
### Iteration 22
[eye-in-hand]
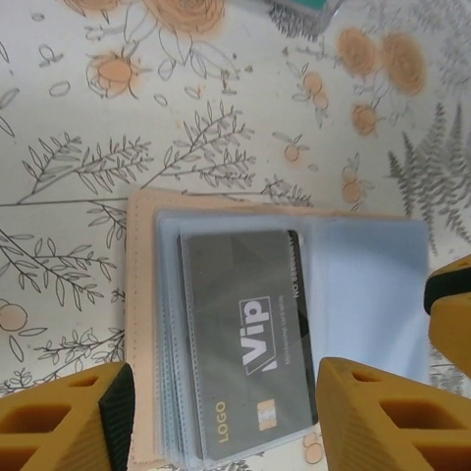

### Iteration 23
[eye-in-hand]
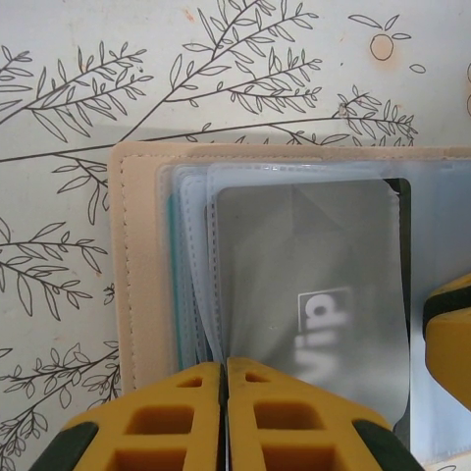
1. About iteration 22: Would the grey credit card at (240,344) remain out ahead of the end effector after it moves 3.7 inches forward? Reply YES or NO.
NO.
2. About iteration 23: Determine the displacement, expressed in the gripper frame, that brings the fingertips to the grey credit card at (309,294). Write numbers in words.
One inch to the right / zero inches up / one inch forward.
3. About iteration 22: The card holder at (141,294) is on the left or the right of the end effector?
Left.
